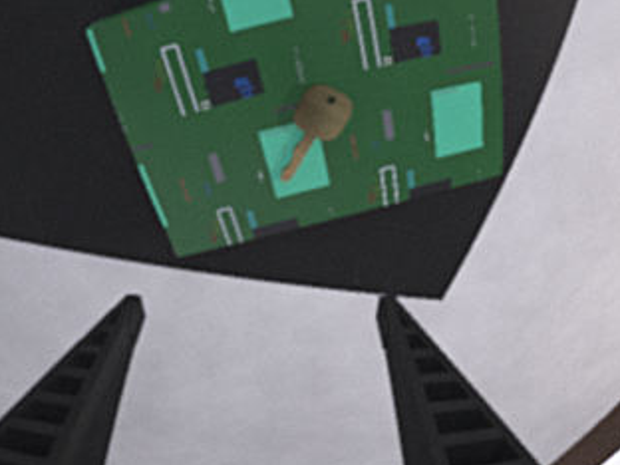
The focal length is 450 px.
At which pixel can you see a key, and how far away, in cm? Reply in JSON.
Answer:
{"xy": [316, 122], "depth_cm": 20.5}

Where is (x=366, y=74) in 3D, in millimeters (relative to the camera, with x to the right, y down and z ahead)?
(27, -72, 198)

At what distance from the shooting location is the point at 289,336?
0.340 metres

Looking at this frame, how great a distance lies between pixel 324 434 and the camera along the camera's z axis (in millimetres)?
434

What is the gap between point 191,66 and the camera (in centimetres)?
18.4

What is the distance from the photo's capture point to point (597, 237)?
13.39 inches

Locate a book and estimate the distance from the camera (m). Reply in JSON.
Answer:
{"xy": [285, 38], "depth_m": 0.183}

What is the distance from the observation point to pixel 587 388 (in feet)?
1.648

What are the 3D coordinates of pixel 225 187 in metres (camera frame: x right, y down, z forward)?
(-0.042, -0.022, 0.220)

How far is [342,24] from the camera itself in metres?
0.184

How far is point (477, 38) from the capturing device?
19.5 cm

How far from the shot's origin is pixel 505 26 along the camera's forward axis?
0.228m
